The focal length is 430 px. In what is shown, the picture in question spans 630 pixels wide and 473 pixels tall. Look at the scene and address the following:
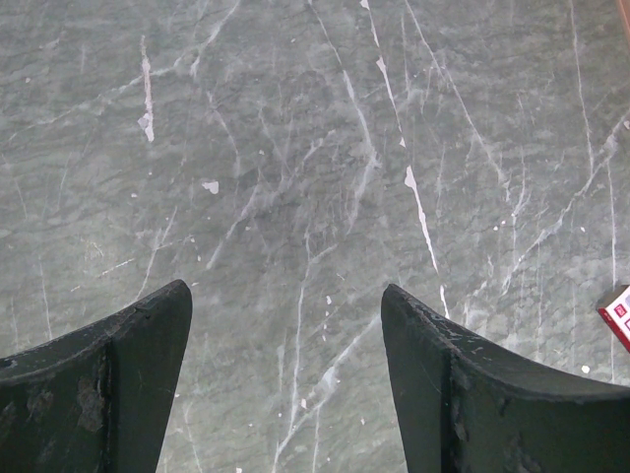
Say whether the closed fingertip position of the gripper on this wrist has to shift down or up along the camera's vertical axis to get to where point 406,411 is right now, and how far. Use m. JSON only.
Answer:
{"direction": "down", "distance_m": 0.029}

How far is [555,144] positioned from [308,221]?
0.271 metres

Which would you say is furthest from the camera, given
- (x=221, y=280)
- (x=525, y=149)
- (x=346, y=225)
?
(x=525, y=149)

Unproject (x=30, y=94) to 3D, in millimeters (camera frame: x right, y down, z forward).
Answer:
(-239, -119, 346)

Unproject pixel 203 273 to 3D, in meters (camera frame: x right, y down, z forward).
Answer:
(-0.089, 0.030, 0.337)

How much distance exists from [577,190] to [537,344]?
0.162 metres

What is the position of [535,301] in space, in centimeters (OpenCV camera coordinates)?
(19.8, 5.8, 38.7)

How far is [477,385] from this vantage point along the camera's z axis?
7.0 cm

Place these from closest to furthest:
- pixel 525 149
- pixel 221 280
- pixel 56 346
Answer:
pixel 56 346
pixel 221 280
pixel 525 149

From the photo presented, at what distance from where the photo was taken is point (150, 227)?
33.8 cm

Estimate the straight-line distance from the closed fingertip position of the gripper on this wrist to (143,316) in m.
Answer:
0.055

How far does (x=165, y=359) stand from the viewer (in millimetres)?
120

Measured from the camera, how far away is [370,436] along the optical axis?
1.086 ft

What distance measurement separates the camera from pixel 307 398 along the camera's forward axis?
329 mm

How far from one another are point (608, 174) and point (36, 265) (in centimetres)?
53.2

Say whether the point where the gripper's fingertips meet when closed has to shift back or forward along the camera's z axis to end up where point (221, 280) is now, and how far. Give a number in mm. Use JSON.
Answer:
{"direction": "forward", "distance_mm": 190}

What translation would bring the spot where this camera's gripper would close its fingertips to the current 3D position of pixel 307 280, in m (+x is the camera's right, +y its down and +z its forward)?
(0.004, 0.018, 0.203)

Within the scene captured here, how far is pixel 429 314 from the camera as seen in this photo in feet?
0.368

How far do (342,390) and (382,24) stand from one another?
354mm

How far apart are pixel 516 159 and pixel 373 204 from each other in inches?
6.24

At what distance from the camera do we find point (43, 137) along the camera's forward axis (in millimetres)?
340

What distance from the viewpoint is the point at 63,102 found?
35.0 cm

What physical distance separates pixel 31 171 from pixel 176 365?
29.0cm

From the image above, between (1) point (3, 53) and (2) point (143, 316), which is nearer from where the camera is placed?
(2) point (143, 316)

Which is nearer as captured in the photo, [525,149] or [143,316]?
[143,316]

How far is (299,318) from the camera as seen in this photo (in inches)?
13.51

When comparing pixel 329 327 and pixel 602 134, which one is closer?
pixel 329 327
